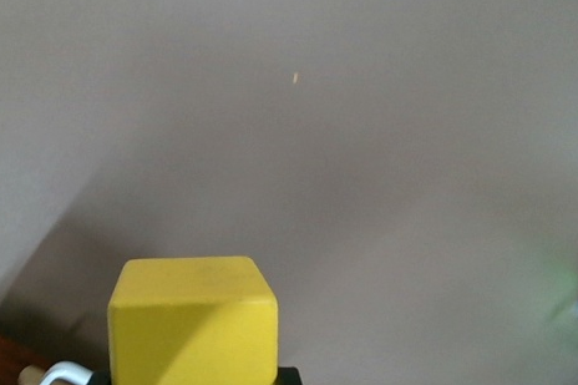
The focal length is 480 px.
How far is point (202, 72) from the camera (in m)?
0.49
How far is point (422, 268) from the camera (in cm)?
61.0
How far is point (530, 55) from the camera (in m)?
0.50
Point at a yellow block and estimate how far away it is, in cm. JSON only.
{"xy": [192, 322], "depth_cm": 13.8}
